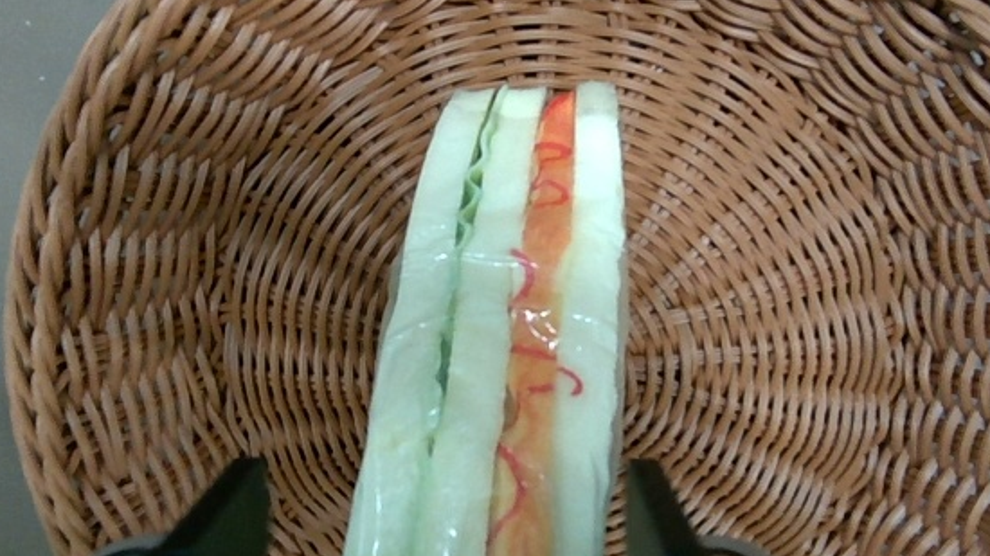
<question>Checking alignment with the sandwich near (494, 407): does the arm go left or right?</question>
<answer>Pretty sure it's right.</answer>
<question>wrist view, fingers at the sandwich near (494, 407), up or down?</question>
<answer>Up, in the camera frame.</answer>
